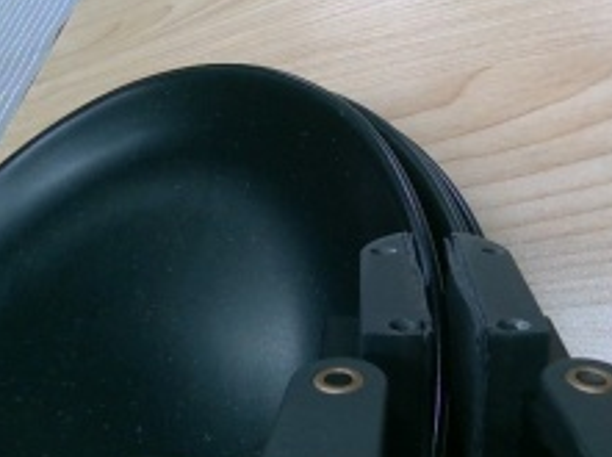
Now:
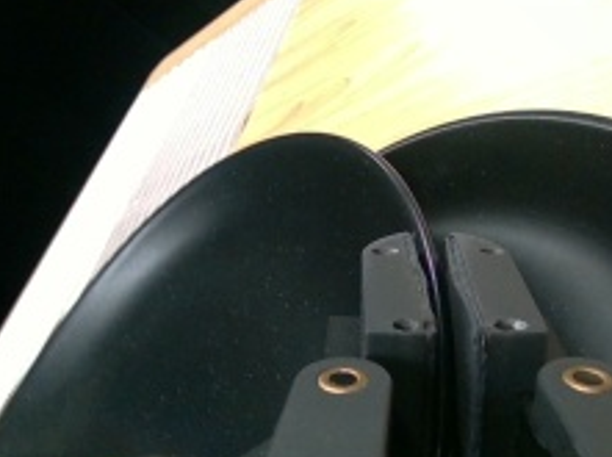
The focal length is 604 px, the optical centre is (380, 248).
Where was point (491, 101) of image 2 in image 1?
[296, 57]
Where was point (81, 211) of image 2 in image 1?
out of view
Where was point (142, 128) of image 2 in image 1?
out of view
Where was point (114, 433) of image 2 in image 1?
out of view
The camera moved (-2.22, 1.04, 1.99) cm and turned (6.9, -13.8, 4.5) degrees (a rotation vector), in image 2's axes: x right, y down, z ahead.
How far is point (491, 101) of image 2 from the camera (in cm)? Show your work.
Same point in image 1: (296, 57)
Lens distortion: small
Without the rotation = (296, 57) rotated by (-6.9, 13.8, -4.5) degrees = (431, 137)
Parallax in x = 431 - 491 = -60 px
Pixels from centre = 431 - 380 = 51 px
Depth = (focal length * move right - pixels from centre * move ahead) / parallax = (604 * (-2.22) - 51 * 1.99) / (-60) = (-1340.88 - 101.49) / (-60) = -1442.37 / (-60) = 24.0 cm
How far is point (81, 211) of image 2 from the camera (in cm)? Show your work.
Same point in image 1: out of view, so can't triangulate
Estimated depth ≈ 58.4 cm
